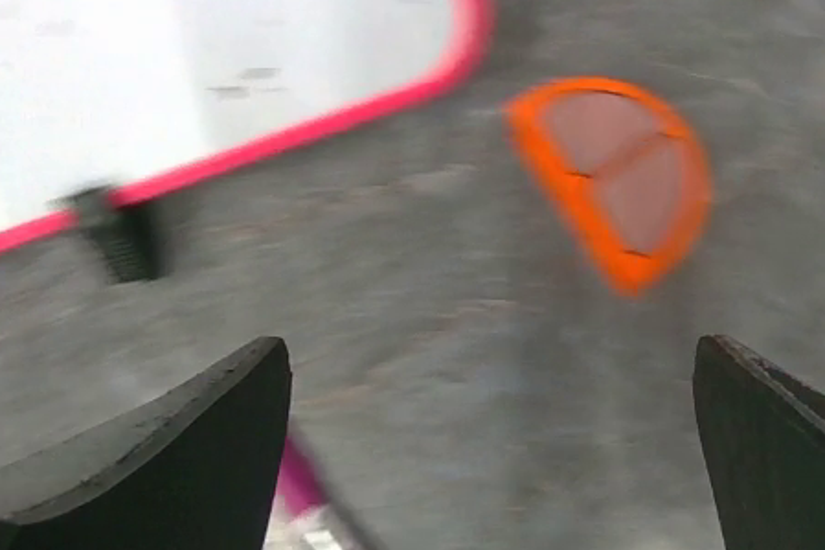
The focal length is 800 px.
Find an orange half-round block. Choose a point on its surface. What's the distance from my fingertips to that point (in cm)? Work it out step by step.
Where the fingertips would meet: pixel (495, 354), depth ≈ 14.9 cm
Orange half-round block: pixel (610, 149), depth ≈ 22.4 cm
Ahead = object depth − fingertip depth = 22.4 − 14.9 = 7.5 cm
Right of the fingertips ≈ 3.2 cm
Down from the fingertips ≈ -4.9 cm
Total distance = √(ahead² + right² + down²) = √(7.5² + 3.2² + (-4.9)²) = 9.5 cm
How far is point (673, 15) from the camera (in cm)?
26.3
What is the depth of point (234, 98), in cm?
22.8
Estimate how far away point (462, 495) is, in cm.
24.2
